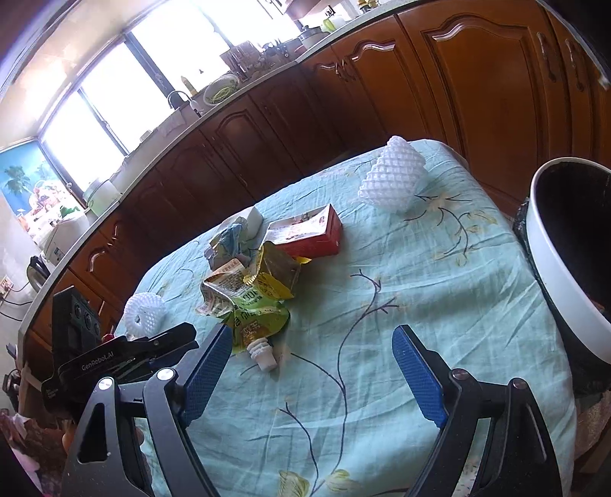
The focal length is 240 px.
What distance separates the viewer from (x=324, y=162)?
4.874 ft

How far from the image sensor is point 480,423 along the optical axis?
3.27 inches

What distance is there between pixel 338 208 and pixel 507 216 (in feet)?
2.324

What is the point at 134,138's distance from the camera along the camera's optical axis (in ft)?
4.677

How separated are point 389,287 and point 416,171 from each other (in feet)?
0.414

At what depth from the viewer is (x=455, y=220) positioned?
0.181 m

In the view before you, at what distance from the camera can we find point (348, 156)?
4.837 feet

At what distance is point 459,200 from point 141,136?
2.219m

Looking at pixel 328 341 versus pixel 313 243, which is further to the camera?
pixel 313 243

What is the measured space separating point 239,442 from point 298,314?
130mm

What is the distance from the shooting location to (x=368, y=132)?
1.074 meters

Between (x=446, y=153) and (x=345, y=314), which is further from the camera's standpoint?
(x=446, y=153)

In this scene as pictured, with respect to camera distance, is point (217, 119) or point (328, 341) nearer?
point (328, 341)

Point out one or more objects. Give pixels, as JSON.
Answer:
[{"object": "white-rimmed black-lined bin", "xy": [553, 267]}]

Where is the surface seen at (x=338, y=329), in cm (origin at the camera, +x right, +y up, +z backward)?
(2.2, -5.3, -18.1)

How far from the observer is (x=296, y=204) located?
13.83 inches

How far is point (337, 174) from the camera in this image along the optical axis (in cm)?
35.2

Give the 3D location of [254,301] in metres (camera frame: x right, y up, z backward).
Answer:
(-0.057, -0.040, -0.233)
